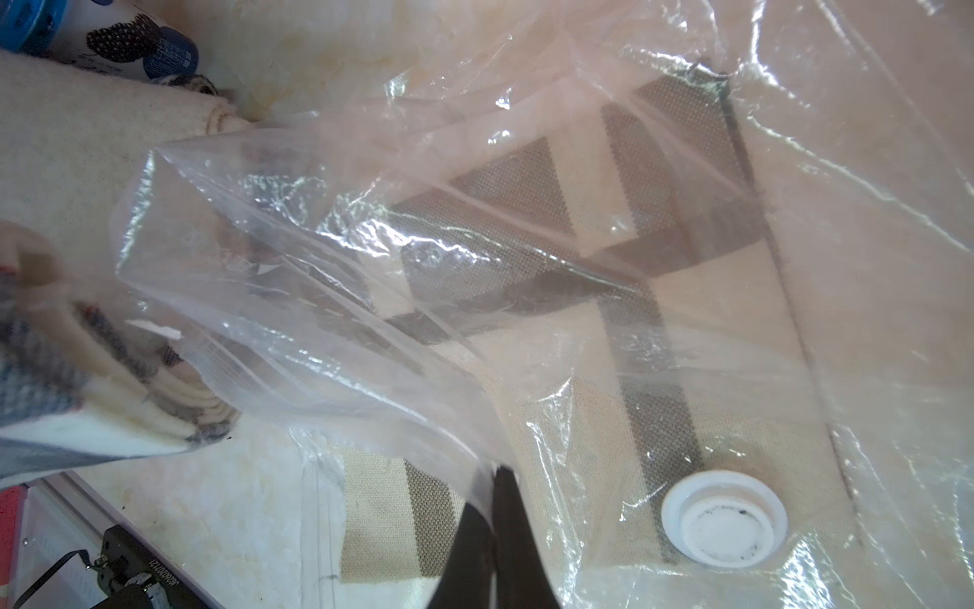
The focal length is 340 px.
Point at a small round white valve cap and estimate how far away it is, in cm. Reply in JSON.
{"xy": [725, 516], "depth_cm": 17.9}
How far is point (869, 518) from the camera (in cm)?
16.6
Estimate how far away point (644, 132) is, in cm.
19.7
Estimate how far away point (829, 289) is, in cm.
17.1
